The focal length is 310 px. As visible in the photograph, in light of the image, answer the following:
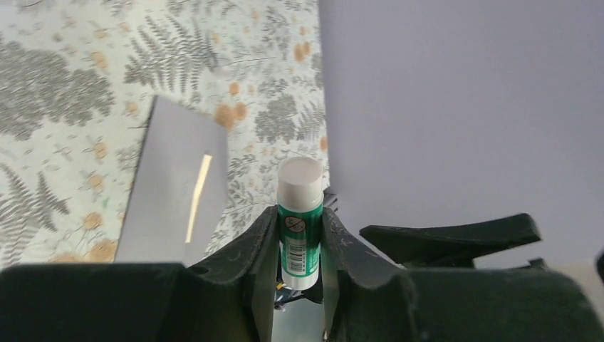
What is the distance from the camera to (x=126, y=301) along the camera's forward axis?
0.03 m

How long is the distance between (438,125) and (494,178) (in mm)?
172

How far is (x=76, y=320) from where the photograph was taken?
0.03 metres

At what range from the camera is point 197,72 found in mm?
439

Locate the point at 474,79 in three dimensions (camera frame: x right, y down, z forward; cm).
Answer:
(37.0, -20.5, 65.6)

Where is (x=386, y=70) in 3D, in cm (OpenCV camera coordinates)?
(20.0, -25.1, 73.7)

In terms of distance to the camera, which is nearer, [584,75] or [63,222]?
[63,222]

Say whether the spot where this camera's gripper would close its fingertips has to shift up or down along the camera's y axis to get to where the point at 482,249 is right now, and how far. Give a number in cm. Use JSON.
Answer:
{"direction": "down", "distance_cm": 3.8}

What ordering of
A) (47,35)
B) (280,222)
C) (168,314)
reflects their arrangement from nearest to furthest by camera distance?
1. (168,314)
2. (280,222)
3. (47,35)

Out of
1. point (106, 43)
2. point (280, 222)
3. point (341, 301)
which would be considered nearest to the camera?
point (341, 301)

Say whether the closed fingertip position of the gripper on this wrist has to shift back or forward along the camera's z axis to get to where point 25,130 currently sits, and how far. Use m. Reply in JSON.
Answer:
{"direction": "forward", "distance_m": 0.126}

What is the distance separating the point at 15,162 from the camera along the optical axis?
27.1 centimetres

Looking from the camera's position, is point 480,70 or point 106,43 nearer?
point 106,43

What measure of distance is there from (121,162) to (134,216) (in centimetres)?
6.8

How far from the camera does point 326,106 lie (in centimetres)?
82.4

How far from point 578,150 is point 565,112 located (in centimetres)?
8.0

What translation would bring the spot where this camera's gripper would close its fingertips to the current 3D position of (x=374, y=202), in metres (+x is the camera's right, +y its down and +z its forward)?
(0.200, 0.061, 0.706)

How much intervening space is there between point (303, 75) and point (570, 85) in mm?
529

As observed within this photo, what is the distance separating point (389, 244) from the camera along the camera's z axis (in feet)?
0.79

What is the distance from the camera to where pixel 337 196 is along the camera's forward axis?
2.980 ft

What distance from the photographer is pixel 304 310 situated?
773mm

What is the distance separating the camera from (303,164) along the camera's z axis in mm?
124

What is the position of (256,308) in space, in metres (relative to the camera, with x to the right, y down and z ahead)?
(-0.012, 0.034, 0.077)

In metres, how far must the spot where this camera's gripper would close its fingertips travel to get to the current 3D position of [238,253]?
0.07

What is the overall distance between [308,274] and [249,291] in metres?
0.09

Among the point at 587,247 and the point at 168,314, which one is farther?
the point at 587,247

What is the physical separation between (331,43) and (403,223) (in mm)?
511
